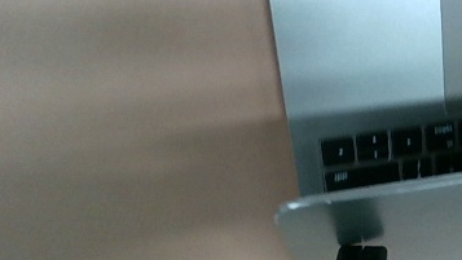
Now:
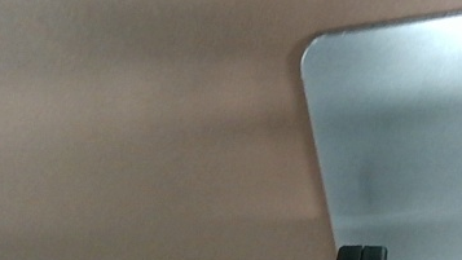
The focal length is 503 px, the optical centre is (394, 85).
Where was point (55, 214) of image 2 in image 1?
[85, 85]
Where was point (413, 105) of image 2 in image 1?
[342, 18]
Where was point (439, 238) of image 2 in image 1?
[359, 117]
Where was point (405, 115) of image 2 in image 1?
[337, 25]
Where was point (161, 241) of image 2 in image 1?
[161, 110]
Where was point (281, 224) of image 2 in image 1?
[248, 102]
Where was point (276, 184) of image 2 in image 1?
[246, 71]
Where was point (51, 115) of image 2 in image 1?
[89, 11]
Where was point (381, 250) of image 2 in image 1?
on the gripper
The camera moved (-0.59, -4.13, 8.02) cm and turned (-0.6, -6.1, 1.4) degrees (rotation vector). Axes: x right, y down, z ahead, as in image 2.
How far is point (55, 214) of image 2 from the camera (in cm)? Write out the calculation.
In image 1: (85, 85)
Lens distortion: too large to triangulate
Estimated depth ≈ 16.2 cm
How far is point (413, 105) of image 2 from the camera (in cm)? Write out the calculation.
In image 1: (342, 18)
Lens distortion: small
Corrected for the turn = (342, 18) rotated by (0.6, 6.1, -1.4) degrees = (394, 14)
Shift in y = 14 − 105 = -91 px
Pixels from centre = 14 − 85 = -71 px
Depth = (focal length × move down − pixels from centre × move ahead) / shift = (503 × (-4.13) − (-71) × 8.02) / (-91) = (-2077.39 − (-569.42)) / (-91) = -1507.97 / (-91) = 16.6 cm
